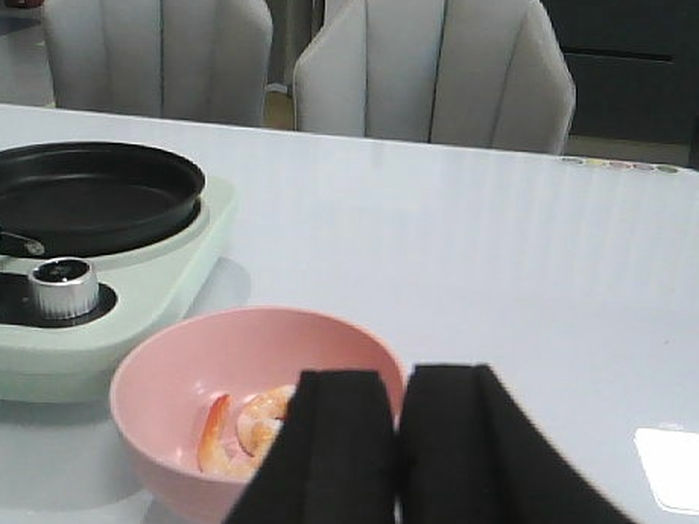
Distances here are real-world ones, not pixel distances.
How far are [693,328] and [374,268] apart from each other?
0.238 m

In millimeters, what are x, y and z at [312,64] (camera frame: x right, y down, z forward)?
(-63, -334, 1252)

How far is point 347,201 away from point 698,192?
0.392m

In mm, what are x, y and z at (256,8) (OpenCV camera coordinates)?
(-208, -566, 1652)

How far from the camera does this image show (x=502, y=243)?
647 mm

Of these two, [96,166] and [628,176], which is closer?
[96,166]

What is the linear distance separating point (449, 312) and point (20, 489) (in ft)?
0.954

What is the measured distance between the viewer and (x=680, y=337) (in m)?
0.525

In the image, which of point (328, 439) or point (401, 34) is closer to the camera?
point (328, 439)

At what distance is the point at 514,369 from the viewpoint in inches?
18.71

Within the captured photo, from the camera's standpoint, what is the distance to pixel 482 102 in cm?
129.1

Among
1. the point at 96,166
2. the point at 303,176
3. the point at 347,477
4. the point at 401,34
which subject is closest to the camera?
the point at 347,477

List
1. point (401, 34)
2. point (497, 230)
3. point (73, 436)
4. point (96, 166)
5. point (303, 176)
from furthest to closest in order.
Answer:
1. point (401, 34)
2. point (303, 176)
3. point (497, 230)
4. point (96, 166)
5. point (73, 436)

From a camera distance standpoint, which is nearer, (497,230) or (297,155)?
(497,230)

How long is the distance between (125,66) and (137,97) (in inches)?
3.03

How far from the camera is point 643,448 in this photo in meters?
0.415

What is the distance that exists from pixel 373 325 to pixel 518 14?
3.033 ft

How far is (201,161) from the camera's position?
0.785 m

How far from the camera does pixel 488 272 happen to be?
23.51 inches

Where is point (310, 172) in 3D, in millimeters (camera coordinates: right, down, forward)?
(-41, -94, 781)

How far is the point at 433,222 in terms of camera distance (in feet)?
2.238

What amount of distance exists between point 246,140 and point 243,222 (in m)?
0.237

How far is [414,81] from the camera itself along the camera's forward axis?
52.19 inches
